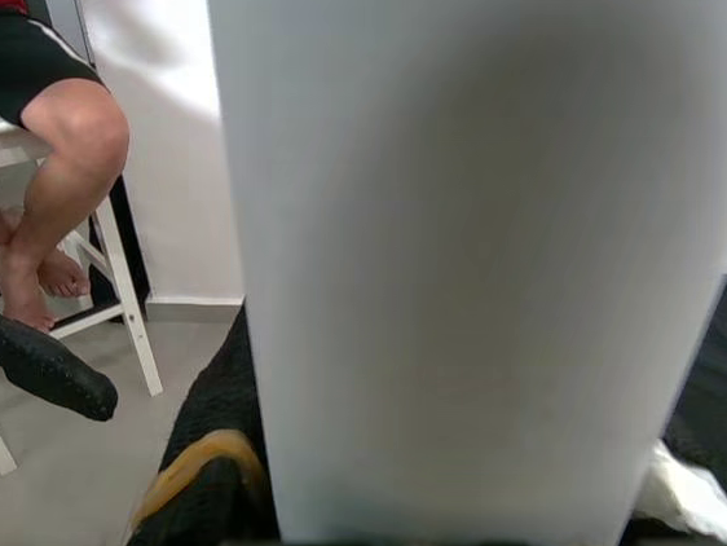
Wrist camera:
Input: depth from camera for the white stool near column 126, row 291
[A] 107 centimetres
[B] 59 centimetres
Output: A
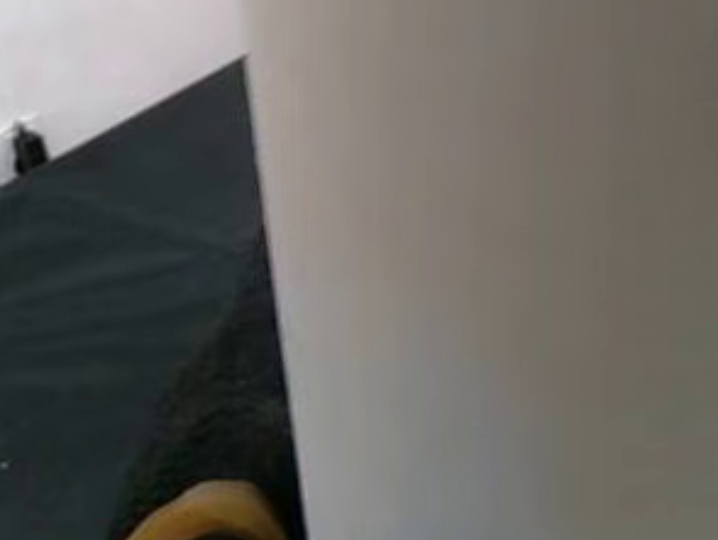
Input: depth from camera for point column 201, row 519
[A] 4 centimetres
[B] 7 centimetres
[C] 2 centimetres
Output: B
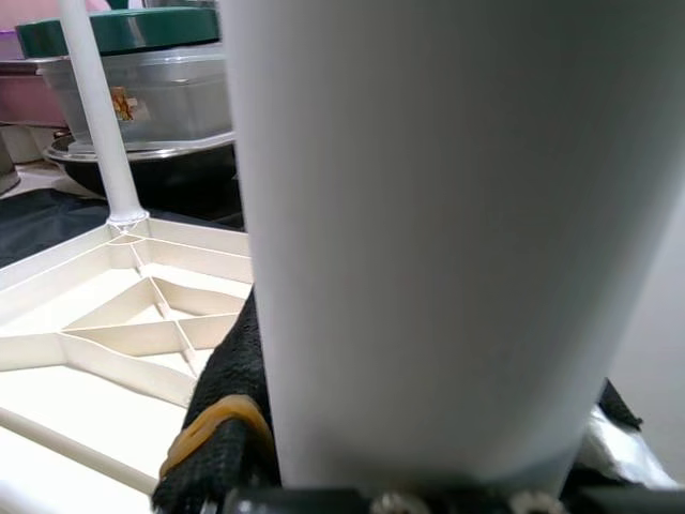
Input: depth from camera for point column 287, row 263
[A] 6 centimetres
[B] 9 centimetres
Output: A
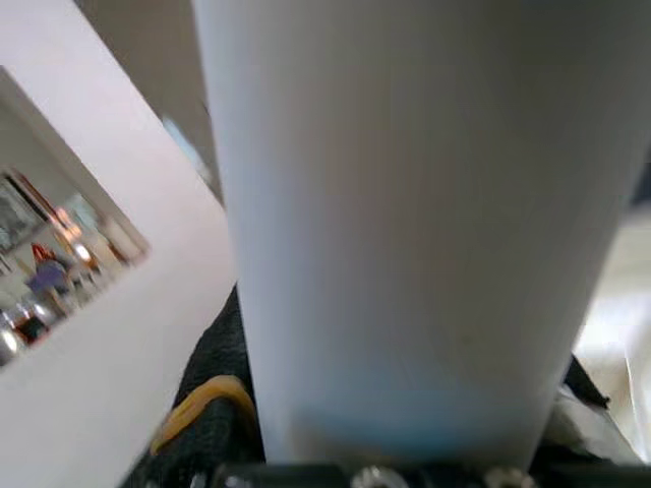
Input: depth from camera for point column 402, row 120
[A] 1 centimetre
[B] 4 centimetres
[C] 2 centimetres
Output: B
